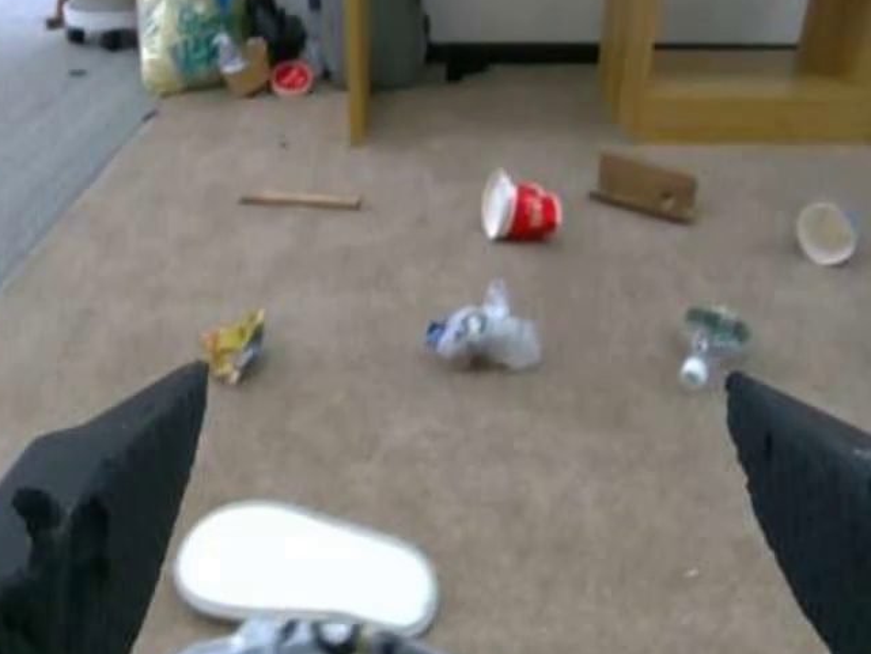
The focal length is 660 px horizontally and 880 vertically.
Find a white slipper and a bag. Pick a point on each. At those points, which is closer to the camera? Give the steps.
White slipper: pixel (277, 560), depth: about 65.9 cm
Bag: pixel (182, 19), depth: about 180.0 cm
Comparison: 65.9 < 180.0
Closer: white slipper
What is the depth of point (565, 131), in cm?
161.0
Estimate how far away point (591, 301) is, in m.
1.050
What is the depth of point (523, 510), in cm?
73.8
